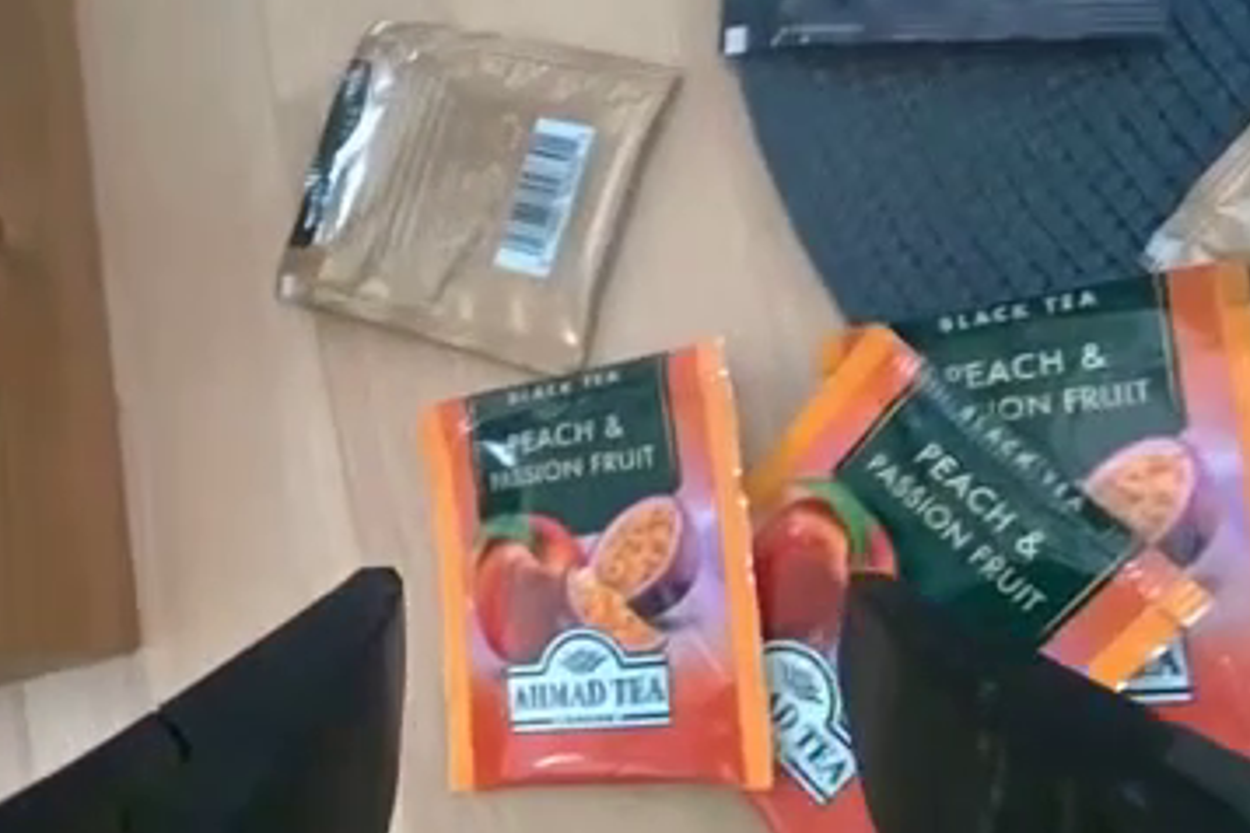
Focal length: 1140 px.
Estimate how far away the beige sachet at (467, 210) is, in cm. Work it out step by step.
Actual size ≈ 6.4 cm
Edges: (431, 337), (517, 41)
Size in pixels = sqrt((517 - 431)^2 + (337 - 41)^2) = 308 px
Depth = focal length * actual size / size in pixels = 1140 * 6.4 / 308 = 23.7 cm
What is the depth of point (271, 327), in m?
0.251
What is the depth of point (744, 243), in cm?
21.0
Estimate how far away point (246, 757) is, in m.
0.068
